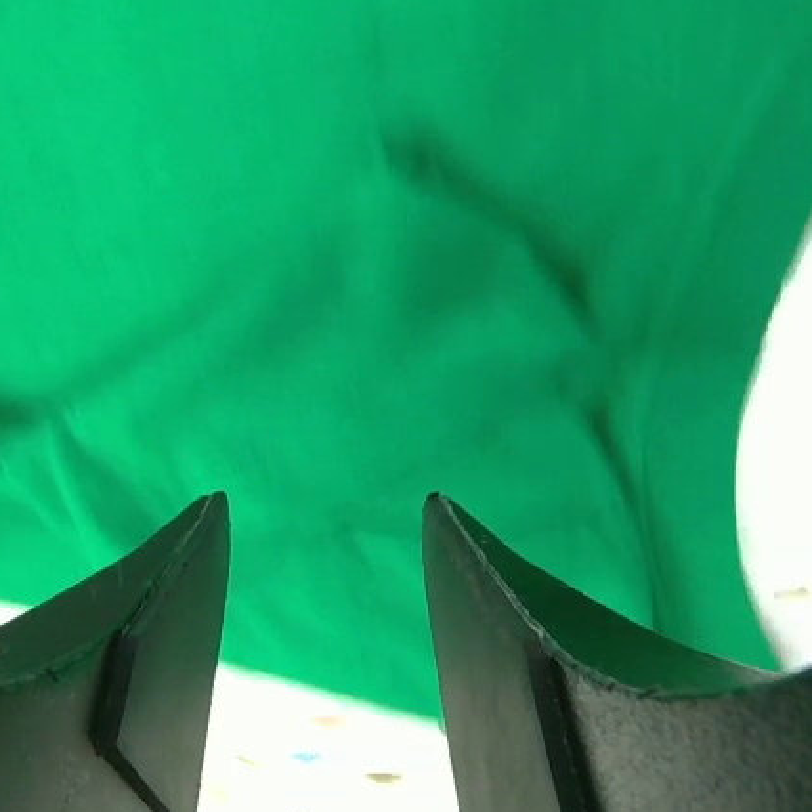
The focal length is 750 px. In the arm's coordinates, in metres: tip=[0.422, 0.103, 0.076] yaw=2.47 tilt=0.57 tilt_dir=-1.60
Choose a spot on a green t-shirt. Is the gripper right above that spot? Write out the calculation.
Green t-shirt: pixel (277, 237)
Where the gripper would land: (410, 397)
Offset right in the picture: about -0.037 m
Offset up in the picture: about 0.041 m
Picture right, in the arm's axes = (cos(yaw), sin(yaw)) = (cos(2.47), sin(2.47)) = (-0.783, 0.622)
Picture up, in the arm's axes = (-sin(yaw), cos(yaw)) = (-0.622, -0.783)
Move = offset right * picture right + offset up * picture up = -0.037 * (-0.783, 0.622) + 0.041 * (-0.622, -0.783) = (0.003, -0.055) m
Target = tip + move = (0.422, 0.103) + (0.003, -0.055) = (0.425, 0.048) m
Length of the move = sqrt(0.003^2 + (-0.055)^2) = 0.055 m
Lined up (within 0.02 m)? 0.055 >= 0.02, so no
